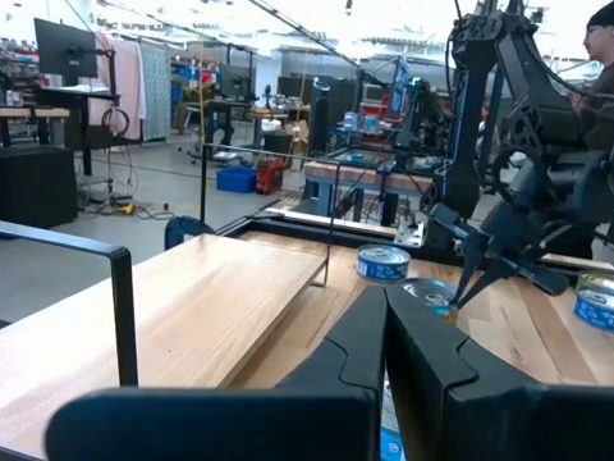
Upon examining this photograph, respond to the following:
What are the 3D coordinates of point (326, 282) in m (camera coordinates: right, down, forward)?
(0.031, 0.078, 0.620)

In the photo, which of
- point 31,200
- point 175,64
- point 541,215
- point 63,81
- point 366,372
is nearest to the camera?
point 366,372

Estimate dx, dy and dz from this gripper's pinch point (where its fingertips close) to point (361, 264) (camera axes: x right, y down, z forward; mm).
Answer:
(65, 33, 539)

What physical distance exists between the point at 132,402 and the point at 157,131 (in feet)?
15.368

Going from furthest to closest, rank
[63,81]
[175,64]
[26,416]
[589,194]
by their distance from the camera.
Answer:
[175,64]
[63,81]
[589,194]
[26,416]

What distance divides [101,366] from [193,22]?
4.377 meters

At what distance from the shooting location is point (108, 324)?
388 mm

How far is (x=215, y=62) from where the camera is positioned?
4194 millimetres

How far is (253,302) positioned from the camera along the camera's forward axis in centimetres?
44.8

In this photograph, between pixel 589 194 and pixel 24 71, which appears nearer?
pixel 589 194

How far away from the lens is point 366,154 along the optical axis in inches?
84.48

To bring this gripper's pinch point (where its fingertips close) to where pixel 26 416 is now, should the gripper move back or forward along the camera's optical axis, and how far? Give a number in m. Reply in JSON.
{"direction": "forward", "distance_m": 0.170}

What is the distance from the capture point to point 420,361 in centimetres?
6.9

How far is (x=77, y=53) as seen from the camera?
3.707m

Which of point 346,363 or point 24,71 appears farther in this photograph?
point 24,71

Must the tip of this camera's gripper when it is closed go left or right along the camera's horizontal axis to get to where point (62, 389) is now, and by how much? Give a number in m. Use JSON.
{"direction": "left", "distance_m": 0.190}

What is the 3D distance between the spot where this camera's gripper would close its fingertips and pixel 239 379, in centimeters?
31.8

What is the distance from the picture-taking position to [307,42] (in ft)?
12.677

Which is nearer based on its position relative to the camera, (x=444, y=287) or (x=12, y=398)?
(x=12, y=398)

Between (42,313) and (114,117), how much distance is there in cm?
411.3

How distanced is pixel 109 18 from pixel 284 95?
1778 millimetres

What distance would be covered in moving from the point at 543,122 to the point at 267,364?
40.8 centimetres

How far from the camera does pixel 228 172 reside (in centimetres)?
457.6

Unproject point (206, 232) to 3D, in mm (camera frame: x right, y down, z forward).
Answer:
(-163, 3, 704)

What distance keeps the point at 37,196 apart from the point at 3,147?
426 millimetres

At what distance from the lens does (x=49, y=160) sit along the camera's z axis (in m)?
3.408

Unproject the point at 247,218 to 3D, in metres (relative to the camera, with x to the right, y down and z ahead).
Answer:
(-0.115, -0.024, 0.842)
